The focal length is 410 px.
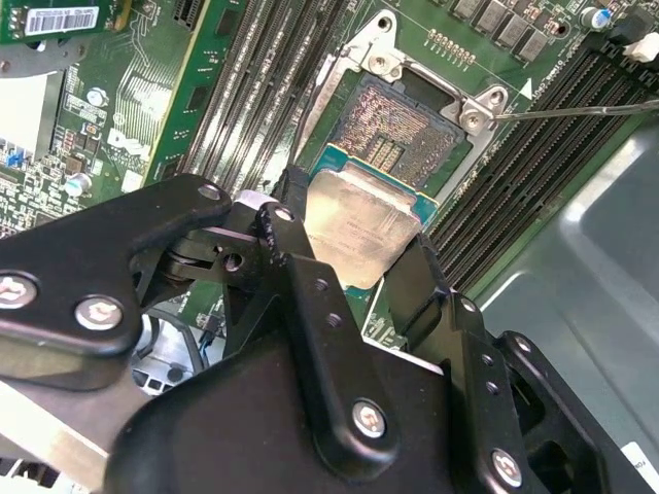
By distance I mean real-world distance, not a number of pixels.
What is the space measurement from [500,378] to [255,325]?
0.183 ft

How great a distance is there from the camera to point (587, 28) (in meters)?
0.157

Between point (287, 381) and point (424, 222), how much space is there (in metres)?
0.094

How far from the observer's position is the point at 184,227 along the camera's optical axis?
0.091 metres

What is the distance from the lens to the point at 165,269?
0.318 ft

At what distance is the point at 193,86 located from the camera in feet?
0.490

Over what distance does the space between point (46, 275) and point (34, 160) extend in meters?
0.160

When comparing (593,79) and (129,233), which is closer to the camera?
(129,233)

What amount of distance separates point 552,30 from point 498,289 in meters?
0.123

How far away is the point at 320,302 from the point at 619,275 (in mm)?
140

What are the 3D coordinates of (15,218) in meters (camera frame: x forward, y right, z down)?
(0.207, -0.160, -0.014)

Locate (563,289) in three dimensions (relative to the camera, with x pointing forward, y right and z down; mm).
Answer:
(179, 104, 20)

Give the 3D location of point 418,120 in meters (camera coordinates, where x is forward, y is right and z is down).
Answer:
(0.174, 0.039, -0.053)

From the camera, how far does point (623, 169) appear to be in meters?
0.180

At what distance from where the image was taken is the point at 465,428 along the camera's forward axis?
73 mm

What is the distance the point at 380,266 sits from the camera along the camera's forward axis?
15.4cm

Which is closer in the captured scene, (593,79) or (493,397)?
(493,397)

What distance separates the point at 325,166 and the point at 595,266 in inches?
4.86

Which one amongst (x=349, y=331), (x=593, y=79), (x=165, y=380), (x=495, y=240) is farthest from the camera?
(x=165, y=380)

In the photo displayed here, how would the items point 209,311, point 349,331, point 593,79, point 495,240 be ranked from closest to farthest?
point 349,331
point 593,79
point 495,240
point 209,311

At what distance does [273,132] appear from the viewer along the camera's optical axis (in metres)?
0.179

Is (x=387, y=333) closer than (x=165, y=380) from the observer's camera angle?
Yes

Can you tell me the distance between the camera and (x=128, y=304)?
64mm
